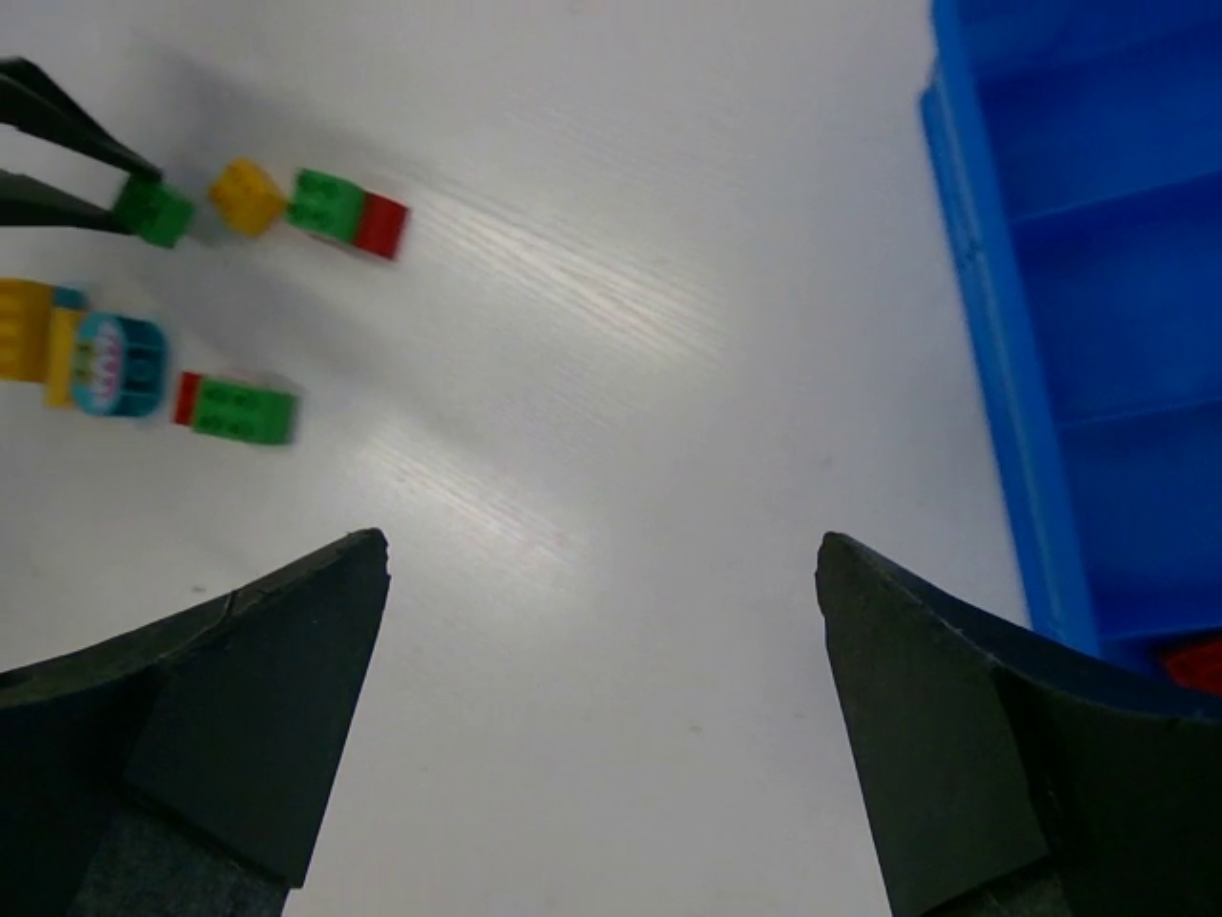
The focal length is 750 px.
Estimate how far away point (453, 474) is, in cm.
42.2
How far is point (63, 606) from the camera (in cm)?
49.8
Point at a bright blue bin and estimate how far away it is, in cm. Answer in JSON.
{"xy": [1072, 113], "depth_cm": 33.8}
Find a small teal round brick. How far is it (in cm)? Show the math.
Location: (121, 362)
Edge pixels: (115, 415), (125, 318)
Apparent size = √((125 - 115)² + (415 - 318)²) = 98 px
True size ≈ 5.9 cm
Distance from the camera = focal length · true size / apparent size = 750 · 5.9 / 98 = 45.2 cm
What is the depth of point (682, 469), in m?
0.388
